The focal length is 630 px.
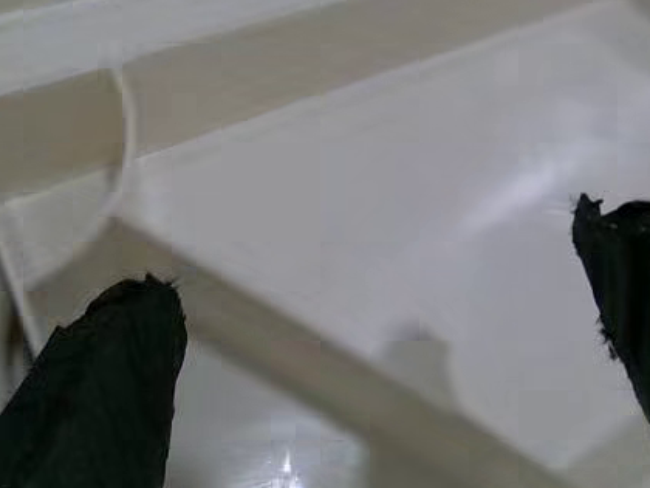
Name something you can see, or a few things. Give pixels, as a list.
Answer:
- diagonal rib (336, 380)

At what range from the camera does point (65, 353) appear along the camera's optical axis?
0.253 ft

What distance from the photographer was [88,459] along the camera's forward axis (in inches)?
2.78

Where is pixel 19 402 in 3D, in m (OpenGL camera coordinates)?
(-0.033, -0.017, -0.069)

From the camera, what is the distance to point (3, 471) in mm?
61

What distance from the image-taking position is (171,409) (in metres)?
0.093

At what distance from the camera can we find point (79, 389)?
0.234ft

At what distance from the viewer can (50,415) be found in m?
0.068

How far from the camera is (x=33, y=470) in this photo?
0.202 feet

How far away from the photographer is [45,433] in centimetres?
6.6

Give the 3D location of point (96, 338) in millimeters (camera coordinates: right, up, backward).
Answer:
(-29, -12, -80)
